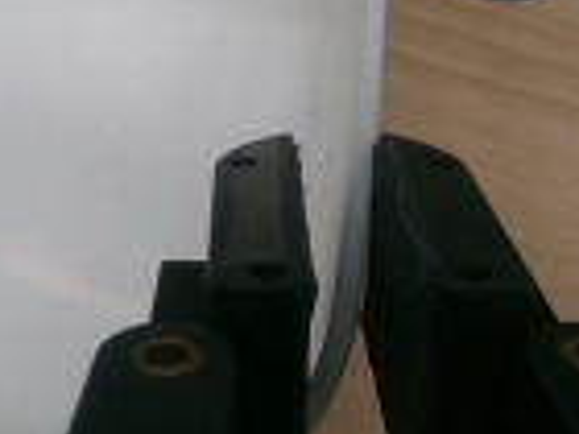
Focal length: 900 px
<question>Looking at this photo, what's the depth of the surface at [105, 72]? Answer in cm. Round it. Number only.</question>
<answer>23</answer>
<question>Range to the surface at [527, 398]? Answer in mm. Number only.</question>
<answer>74</answer>
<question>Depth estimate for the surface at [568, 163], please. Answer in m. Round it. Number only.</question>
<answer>0.22</answer>
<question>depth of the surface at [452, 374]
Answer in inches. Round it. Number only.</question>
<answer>3</answer>
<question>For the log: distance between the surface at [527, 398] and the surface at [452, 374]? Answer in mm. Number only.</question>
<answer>7</answer>
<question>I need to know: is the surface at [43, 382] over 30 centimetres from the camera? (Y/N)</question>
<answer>N.</answer>
